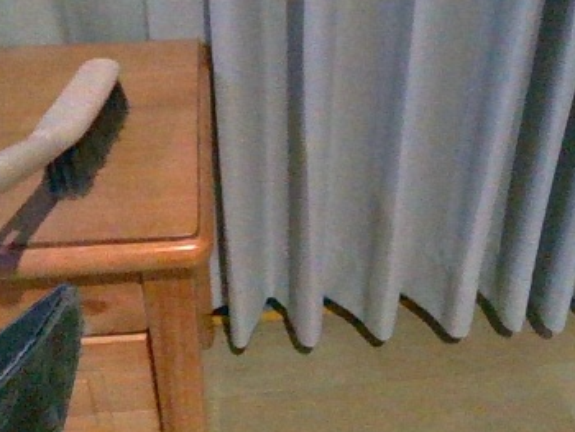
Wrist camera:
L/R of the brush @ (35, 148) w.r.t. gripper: left
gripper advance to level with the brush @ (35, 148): 304mm
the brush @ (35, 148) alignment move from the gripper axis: 178mm to the left, 139mm down
